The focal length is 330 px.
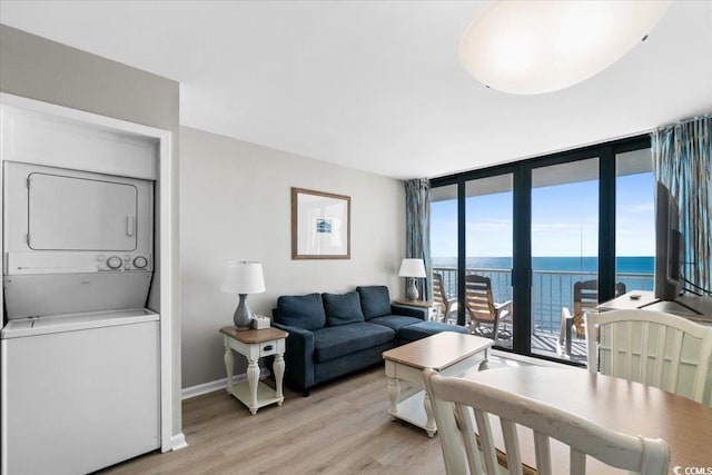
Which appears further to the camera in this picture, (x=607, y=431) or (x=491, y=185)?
(x=491, y=185)

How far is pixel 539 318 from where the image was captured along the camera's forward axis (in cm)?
402

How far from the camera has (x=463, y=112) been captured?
267 cm

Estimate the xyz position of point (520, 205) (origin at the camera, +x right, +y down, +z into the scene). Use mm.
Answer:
(2018, -397, 4012)

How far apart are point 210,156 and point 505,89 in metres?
2.80

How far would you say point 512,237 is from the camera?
408 cm

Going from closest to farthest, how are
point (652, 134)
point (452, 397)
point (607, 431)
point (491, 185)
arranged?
point (607, 431) → point (452, 397) → point (652, 134) → point (491, 185)

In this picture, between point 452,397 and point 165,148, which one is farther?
point 165,148

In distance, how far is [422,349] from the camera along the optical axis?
8.92 ft

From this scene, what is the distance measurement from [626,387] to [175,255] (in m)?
2.52

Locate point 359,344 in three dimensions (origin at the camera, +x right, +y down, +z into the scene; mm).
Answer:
(40, 1097, 3352)

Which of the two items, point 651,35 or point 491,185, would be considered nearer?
point 651,35

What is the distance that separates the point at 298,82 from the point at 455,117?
135 centimetres

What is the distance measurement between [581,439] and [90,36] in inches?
103

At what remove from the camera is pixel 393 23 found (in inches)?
64.6

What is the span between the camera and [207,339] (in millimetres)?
3090

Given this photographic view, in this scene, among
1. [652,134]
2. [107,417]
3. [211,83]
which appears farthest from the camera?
[652,134]

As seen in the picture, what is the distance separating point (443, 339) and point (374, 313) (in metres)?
1.35

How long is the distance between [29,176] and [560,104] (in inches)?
137

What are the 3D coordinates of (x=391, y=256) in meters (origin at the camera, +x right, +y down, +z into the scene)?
(0.54, 0.29, 5.04)

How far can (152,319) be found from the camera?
208 centimetres

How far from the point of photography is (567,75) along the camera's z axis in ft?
3.43

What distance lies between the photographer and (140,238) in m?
2.14
